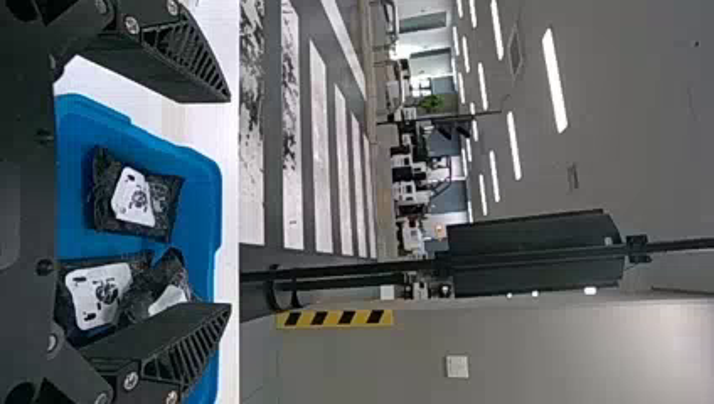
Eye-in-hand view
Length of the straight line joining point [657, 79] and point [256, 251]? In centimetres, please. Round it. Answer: Around 297 centimetres, point to point.
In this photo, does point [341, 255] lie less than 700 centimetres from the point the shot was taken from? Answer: Yes
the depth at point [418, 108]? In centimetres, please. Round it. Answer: Looks like 878 centimetres.
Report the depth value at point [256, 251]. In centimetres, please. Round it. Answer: That's 234 centimetres.
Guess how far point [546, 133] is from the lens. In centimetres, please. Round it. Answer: Close to 493 centimetres.
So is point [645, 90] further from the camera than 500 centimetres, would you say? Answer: No
